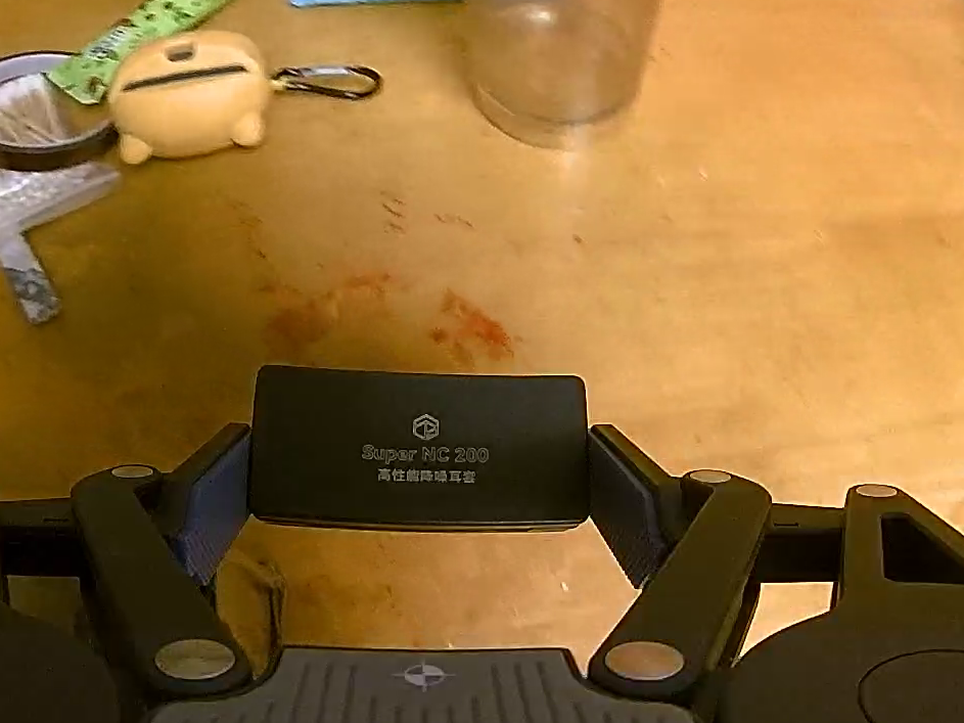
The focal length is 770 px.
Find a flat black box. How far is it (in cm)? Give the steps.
Pixel: (420, 449)
Edges: (417, 530), (423, 373)
Apparent span = sqrt((423 - 417)^2 + (530 - 373)^2) = 157 px
Physical span ≈ 2.6 cm
Depth = focal length * physical span / apparent span = 770 * 2.6 / 157 = 12.8 cm
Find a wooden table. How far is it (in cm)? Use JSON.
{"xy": [737, 239], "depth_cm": 27.4}
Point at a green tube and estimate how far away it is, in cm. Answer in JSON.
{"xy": [154, 19], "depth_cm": 33.3}
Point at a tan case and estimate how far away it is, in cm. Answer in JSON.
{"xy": [185, 96], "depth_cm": 28.7}
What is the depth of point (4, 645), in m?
0.054
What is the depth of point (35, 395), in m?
0.267
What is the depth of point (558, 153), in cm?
30.0
